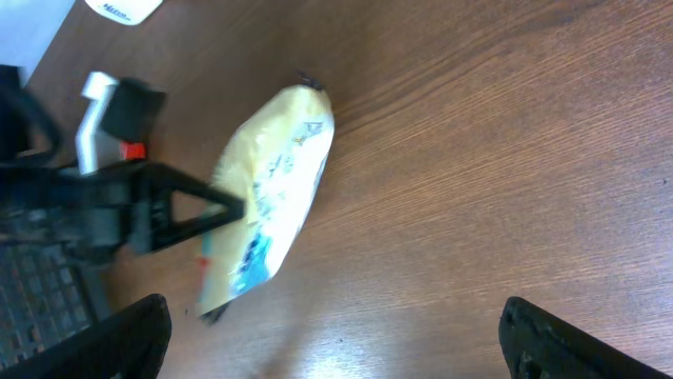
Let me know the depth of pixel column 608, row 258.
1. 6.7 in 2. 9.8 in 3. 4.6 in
2. 9.8 in
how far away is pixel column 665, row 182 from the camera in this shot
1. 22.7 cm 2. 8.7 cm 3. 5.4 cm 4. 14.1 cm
1. 22.7 cm
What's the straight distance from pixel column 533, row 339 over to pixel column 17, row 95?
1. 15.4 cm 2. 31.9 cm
2. 31.9 cm
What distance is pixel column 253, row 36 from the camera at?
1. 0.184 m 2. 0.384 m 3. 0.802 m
2. 0.384 m
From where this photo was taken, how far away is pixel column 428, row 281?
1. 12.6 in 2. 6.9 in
1. 12.6 in
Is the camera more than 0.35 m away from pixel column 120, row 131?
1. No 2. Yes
1. No
